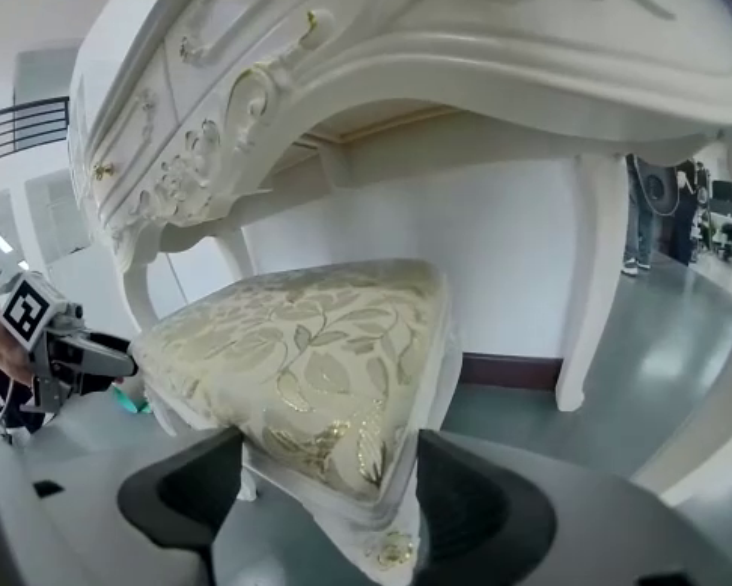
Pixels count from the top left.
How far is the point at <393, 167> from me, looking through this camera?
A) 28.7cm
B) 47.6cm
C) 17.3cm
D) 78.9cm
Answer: B
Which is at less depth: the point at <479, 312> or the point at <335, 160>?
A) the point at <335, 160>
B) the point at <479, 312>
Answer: A
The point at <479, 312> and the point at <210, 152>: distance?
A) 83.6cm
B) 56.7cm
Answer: B
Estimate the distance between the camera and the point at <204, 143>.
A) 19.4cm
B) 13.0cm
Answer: B
